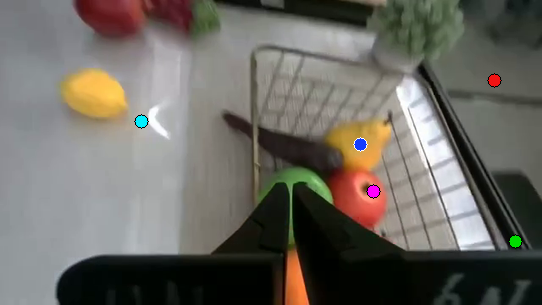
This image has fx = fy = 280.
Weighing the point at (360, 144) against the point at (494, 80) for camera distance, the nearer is the point at (360, 144).
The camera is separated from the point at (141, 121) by 34.1 cm.
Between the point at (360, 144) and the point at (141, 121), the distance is 26.5 cm.
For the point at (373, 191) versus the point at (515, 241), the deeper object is the point at (515, 241).
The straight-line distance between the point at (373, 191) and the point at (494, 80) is 262.1 cm.
